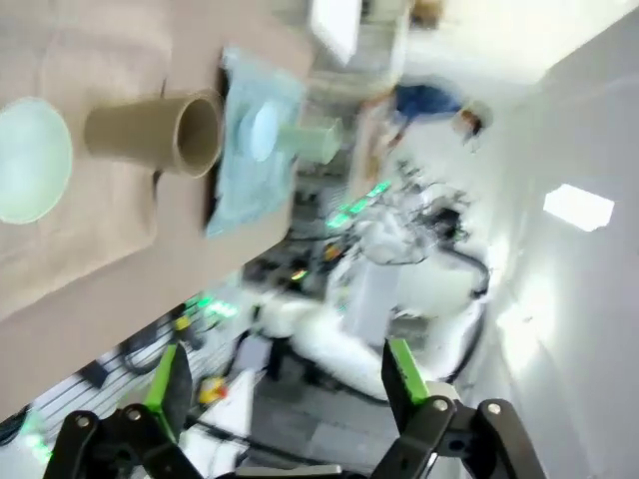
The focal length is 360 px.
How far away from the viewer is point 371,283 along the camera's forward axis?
2903mm

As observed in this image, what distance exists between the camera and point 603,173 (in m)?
1.955

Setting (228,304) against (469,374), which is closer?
(228,304)

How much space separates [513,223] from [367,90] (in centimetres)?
240.1

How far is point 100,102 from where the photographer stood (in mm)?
372

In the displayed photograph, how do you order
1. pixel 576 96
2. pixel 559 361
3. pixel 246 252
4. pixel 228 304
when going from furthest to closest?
pixel 576 96, pixel 559 361, pixel 228 304, pixel 246 252

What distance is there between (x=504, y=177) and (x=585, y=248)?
2395 millimetres

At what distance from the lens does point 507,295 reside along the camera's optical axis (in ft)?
11.517

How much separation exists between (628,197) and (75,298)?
255.7cm

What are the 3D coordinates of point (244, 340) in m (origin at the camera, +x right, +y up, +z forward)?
(-0.250, -0.326, 1.194)

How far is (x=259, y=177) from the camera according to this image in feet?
2.811

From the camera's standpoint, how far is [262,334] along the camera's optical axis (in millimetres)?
1054

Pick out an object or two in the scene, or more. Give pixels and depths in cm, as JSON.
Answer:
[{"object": "brown cup", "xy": [151, 129], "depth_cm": 30.7}]

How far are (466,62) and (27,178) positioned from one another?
4.195 m

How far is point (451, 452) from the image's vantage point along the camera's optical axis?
94 mm

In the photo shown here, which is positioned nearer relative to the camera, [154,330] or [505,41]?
[154,330]

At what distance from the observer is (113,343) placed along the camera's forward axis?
494mm

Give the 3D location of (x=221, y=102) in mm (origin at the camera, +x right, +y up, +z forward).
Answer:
(-183, 272, 638)
